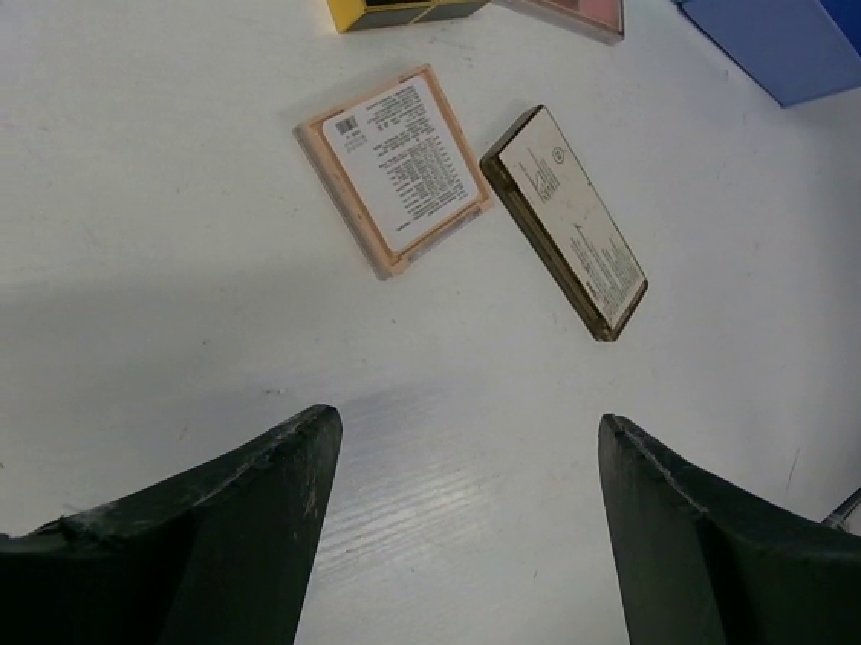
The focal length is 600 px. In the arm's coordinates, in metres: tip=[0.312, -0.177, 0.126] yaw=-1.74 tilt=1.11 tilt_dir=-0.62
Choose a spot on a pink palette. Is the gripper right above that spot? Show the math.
Pink palette: at (589, 8)
Going straight down, the gripper lands at: (284, 409)
Error right in the picture ≈ 0.162 m
Error up in the picture ≈ 0.224 m
Picture right, in the arm's axes = (cos(yaw), sin(yaw)) = (cos(-1.74), sin(-1.74)) = (-0.168, -0.986)
Picture up, in the arm's axes = (-sin(yaw), cos(yaw)) = (0.986, -0.168)
Move = error right × picture right + error up × picture up = 0.162 × (-0.168, -0.986) + 0.224 × (0.986, -0.168) = (0.194, -0.197) m
Goal = tip + move = (0.312, -0.177) + (0.194, -0.197) = (0.506, -0.374) m
Distance to move = √(0.194² + (-0.197)²) = 0.276 m
Lined up (within 0.02 m)? 0.276 ≥ 0.02, so no
